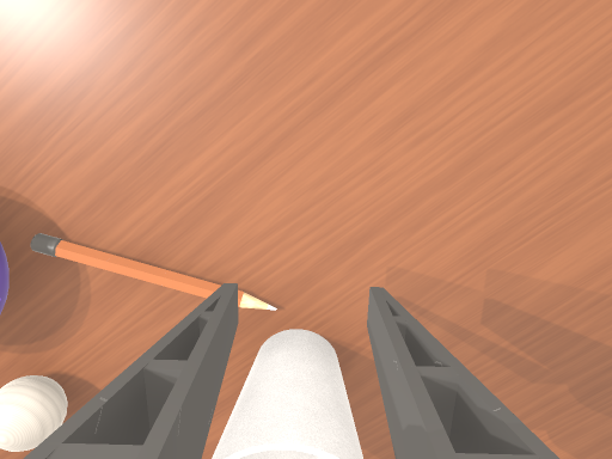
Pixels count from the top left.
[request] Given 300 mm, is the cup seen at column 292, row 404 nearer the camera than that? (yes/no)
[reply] yes
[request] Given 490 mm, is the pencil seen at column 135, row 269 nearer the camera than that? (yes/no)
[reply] yes
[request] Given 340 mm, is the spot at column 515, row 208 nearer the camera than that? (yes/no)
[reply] yes
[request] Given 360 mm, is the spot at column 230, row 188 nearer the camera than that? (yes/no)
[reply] yes
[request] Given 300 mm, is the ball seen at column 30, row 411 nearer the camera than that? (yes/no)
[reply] yes
